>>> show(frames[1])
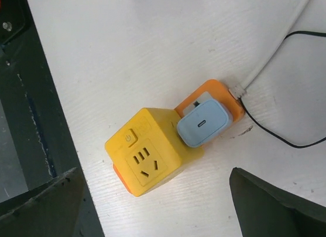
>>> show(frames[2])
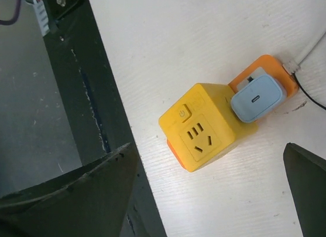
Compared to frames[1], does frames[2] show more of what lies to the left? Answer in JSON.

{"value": "yes"}

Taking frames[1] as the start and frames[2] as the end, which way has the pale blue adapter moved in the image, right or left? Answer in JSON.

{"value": "right"}

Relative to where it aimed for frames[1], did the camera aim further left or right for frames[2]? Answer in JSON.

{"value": "left"}

